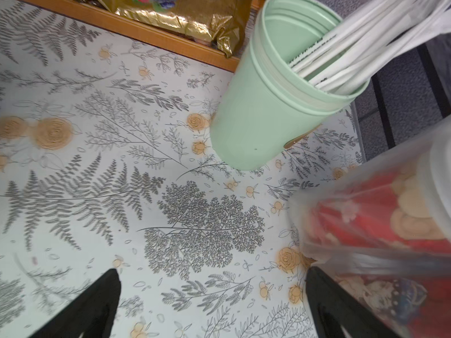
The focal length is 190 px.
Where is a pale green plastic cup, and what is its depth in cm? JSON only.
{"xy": [271, 107], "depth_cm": 16.6}
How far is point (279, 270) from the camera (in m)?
0.25
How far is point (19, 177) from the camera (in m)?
0.20
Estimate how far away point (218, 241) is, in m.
0.23
